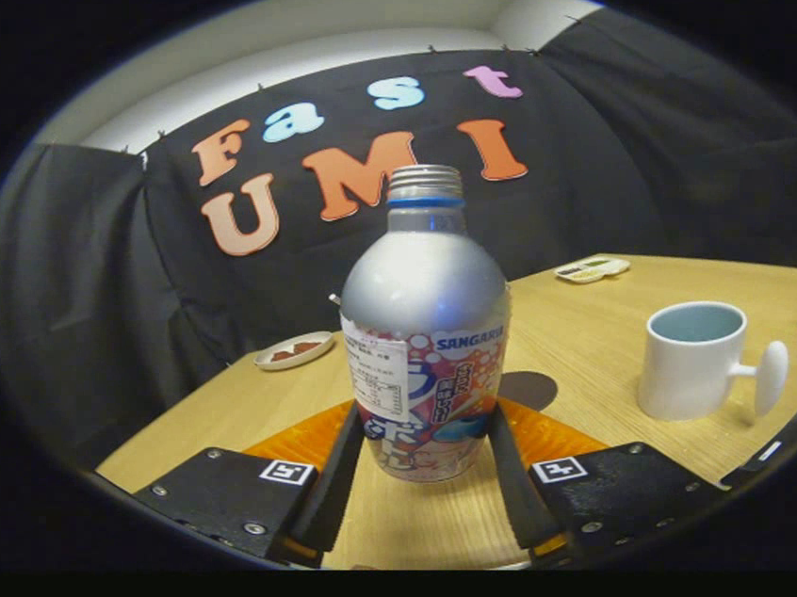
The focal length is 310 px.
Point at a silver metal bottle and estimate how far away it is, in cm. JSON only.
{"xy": [424, 320], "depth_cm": 9.1}
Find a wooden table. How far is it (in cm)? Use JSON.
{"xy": [616, 320], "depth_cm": 32.5}
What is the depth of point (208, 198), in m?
0.807
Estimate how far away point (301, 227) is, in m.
0.839
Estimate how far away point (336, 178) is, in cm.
80.3
